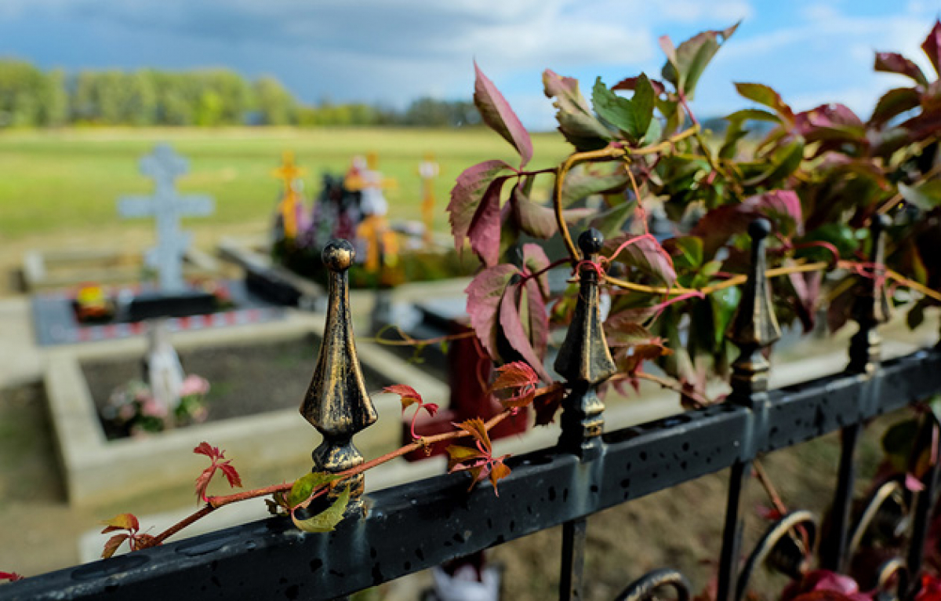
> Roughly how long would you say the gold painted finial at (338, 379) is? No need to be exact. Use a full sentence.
The actual length of the gold painted finial at (338, 379) is close to 15 centimeters.
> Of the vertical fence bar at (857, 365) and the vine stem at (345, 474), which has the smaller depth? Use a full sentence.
The nearer to the camera, of the vertical fence bar at (857, 365) and the vine stem at (345, 474), is the vine stem.
